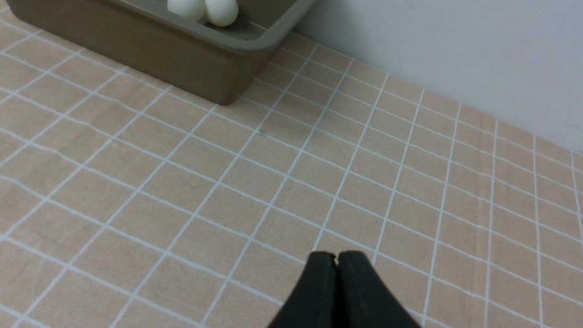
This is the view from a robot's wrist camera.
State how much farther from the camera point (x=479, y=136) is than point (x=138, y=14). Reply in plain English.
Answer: The gap is 136 millimetres.
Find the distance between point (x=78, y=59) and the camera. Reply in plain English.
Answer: Estimated at 486 millimetres.
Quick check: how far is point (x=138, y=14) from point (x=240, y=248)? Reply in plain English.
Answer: Roughly 219 millimetres in a straight line.
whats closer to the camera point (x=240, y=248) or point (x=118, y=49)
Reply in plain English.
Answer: Should be point (x=240, y=248).
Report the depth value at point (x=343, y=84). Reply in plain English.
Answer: That's 569 millimetres.
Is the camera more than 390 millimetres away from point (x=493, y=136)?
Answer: Yes
